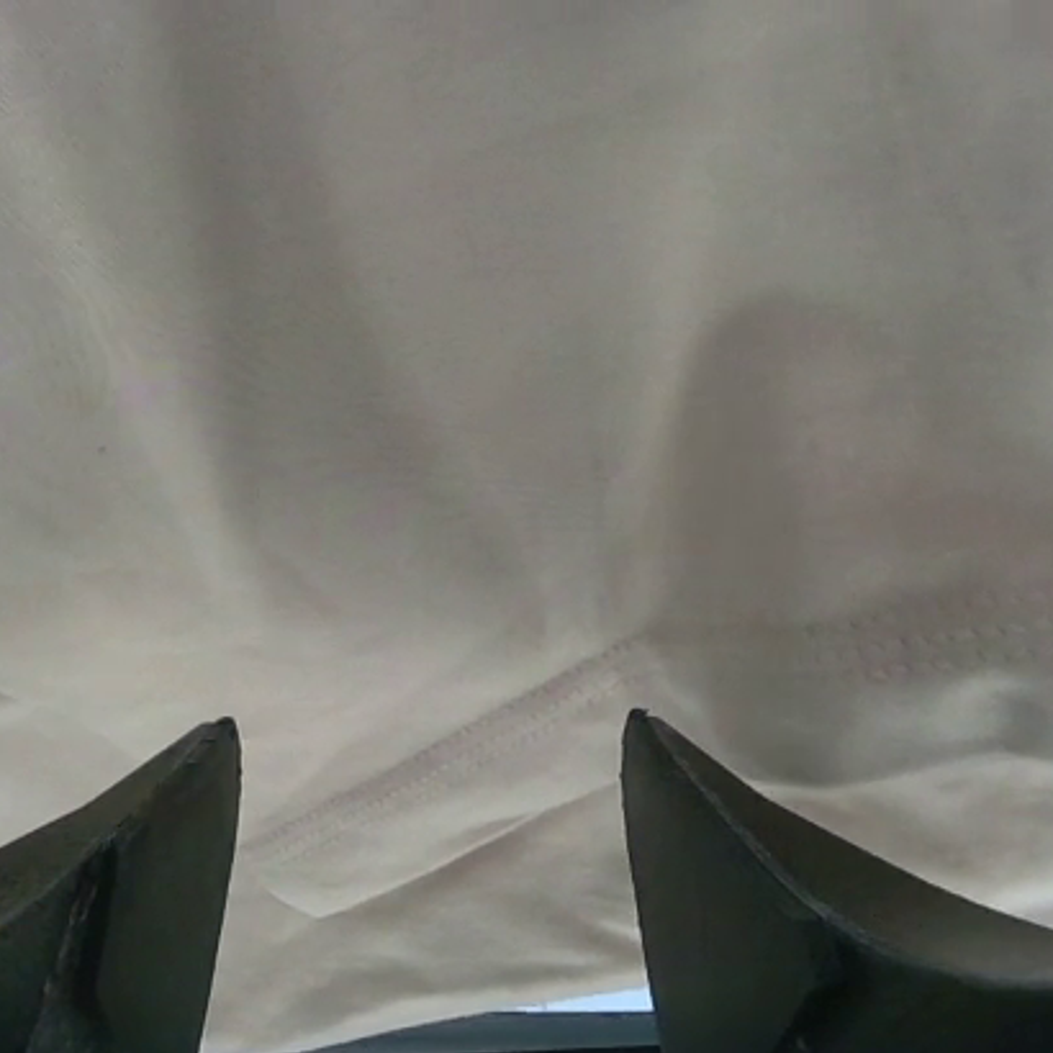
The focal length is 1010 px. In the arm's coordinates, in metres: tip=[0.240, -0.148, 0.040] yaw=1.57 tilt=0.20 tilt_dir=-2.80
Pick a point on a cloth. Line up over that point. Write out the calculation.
Cloth: at (427, 386)
Spot straight below the gripper: (440, 617)
Offset right in the picture ≈ -0.001 m
Offset up in the picture ≈ 0.044 m
Picture right, in the arm's axes = (cos(yaw), sin(yaw)) = (cos(1.57), sin(1.57)) = (0.001, 1.000)
Picture up, in the arm's axes = (-sin(yaw), cos(yaw)) = (-1.000, 0.001)
Move = offset right × picture right + offset up × picture up = -0.001 × (0.001, 1.000) + 0.044 × (-1.000, 0.001) = (-0.044, -0.001) m
Target = tip + move = (0.240, -0.148) + (-0.044, -0.001) = (0.196, -0.149) m
Length of the move = √((-0.044)² + (-0.001)²) = 0.044 m
Lined up before moving (within 0.02 m)? 0.044 ≥ 0.02, so no
